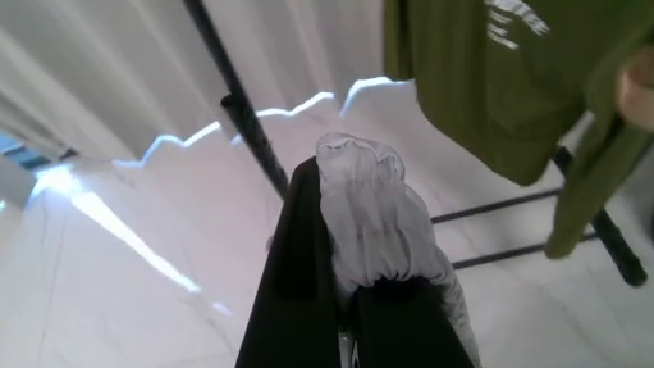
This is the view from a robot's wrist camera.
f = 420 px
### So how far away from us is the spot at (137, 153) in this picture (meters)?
1.558 m

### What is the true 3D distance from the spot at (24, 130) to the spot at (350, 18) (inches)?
47.4 in

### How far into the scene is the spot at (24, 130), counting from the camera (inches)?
55.2 in

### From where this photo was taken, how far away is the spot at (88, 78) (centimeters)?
126.4 cm

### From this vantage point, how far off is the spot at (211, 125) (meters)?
1.558 m

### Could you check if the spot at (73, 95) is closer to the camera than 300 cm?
Yes

